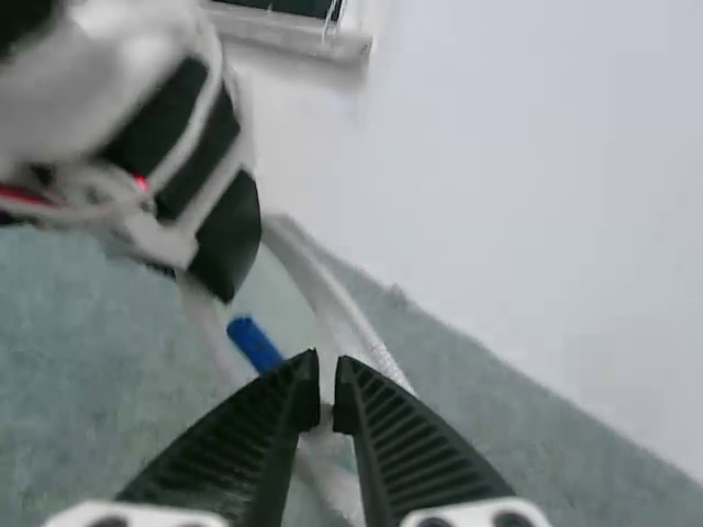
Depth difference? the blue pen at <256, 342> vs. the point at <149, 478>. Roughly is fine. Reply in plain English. 3 inches more distance.
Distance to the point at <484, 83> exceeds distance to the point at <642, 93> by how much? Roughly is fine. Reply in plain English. About 4 inches.
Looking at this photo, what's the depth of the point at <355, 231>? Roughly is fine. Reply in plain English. 25 inches.
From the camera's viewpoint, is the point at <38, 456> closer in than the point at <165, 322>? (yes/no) Yes
